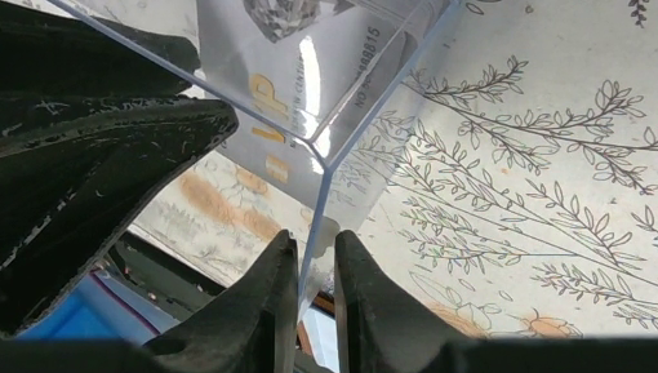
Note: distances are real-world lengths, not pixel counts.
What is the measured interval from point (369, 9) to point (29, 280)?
103 mm

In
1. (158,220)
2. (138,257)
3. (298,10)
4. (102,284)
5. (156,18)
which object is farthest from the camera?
(102,284)

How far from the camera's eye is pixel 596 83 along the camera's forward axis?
0.127 m

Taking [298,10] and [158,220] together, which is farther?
[158,220]

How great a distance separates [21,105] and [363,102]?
0.073 metres

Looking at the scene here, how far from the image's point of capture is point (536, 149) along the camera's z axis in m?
0.152

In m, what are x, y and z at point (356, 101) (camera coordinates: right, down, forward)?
(0.007, -0.020, 0.132)

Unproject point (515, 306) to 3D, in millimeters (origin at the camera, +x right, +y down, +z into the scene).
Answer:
(71, 45, 214)

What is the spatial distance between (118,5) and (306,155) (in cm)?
10.7

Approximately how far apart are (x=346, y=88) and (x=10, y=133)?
71mm

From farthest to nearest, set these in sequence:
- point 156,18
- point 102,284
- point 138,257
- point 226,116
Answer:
point 102,284, point 138,257, point 156,18, point 226,116

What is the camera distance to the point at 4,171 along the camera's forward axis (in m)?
0.115

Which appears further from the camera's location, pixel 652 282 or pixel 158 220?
pixel 158 220

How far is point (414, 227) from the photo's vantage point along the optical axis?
213 millimetres

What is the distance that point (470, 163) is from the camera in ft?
0.560

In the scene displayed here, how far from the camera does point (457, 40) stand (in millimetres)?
140

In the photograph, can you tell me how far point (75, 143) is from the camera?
12.2 cm

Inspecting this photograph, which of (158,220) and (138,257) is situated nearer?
(158,220)

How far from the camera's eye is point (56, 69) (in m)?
0.135

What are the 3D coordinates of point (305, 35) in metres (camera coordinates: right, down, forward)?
(-0.006, -0.035, 0.127)

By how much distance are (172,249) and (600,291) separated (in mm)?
304

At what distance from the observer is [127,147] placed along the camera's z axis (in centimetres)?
13.3

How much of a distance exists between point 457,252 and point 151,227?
255mm
